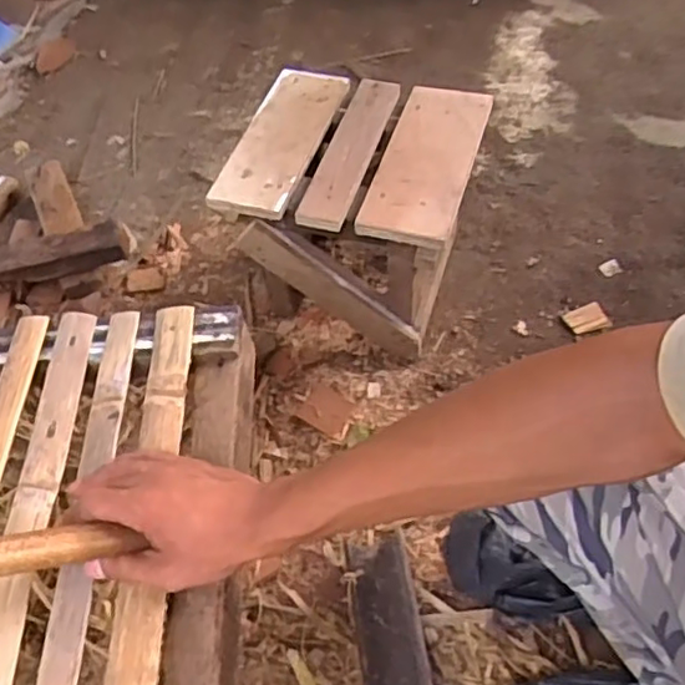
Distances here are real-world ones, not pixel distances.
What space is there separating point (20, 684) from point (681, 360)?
31.38 inches

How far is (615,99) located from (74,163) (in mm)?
1067

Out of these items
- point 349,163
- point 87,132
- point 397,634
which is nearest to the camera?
point 397,634

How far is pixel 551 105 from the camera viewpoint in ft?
4.793

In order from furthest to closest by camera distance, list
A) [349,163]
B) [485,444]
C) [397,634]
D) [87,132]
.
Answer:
[87,132] > [349,163] > [397,634] > [485,444]

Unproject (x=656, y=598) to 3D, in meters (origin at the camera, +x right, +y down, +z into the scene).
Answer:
(0.237, 0.193, 0.551)

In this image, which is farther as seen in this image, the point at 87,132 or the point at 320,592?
the point at 87,132

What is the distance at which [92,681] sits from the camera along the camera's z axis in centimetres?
80.0

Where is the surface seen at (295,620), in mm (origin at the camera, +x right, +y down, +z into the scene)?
(-54, 323, 848)

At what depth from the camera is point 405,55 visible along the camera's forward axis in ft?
5.178

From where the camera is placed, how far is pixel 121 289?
116.3cm

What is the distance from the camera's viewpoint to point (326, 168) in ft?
3.012

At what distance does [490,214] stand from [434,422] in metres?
0.905

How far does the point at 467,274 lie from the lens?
3.862 ft

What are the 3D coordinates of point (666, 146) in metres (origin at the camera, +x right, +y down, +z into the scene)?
(0.605, -0.366, 1.362)

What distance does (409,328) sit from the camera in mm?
1038

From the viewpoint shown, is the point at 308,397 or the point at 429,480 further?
the point at 308,397

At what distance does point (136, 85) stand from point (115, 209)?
346 millimetres

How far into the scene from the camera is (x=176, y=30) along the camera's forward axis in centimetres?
157.1

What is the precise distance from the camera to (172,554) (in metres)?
0.470

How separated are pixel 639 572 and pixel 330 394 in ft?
1.763

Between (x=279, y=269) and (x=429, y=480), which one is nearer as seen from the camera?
(x=429, y=480)

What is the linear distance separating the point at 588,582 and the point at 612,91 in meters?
1.196
